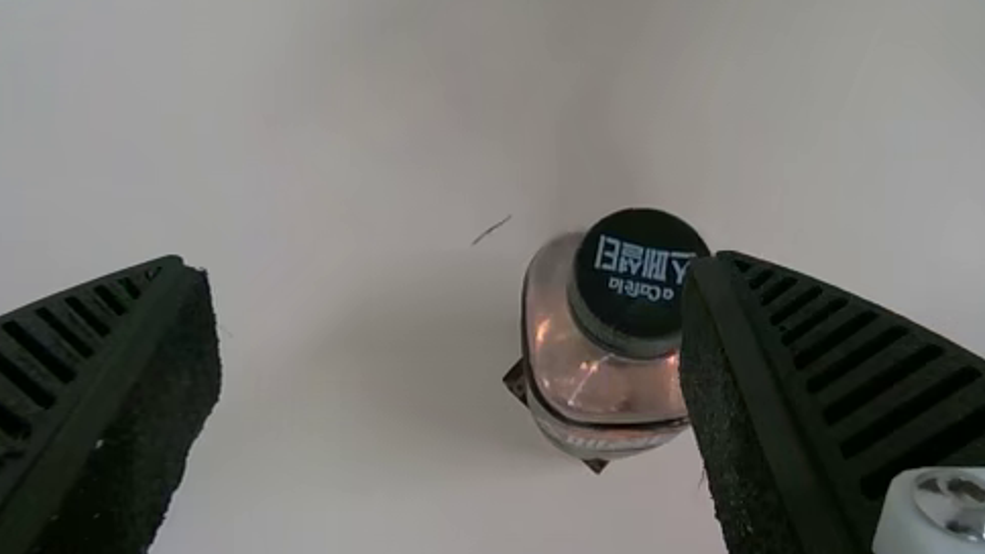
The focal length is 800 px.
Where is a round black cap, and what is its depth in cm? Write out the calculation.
Location: (631, 259)
Endpoints: (610, 348), (655, 210)
Size in the image = √((655 - 610)² + (348 - 210)²) = 145 px
Real size ≈ 4.0 cm
Depth = focal length × real size / size in the image = 800 × 4.0 / 145 = 22.1 cm
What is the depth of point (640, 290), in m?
0.21
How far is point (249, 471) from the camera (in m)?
0.35
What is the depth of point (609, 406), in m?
0.24
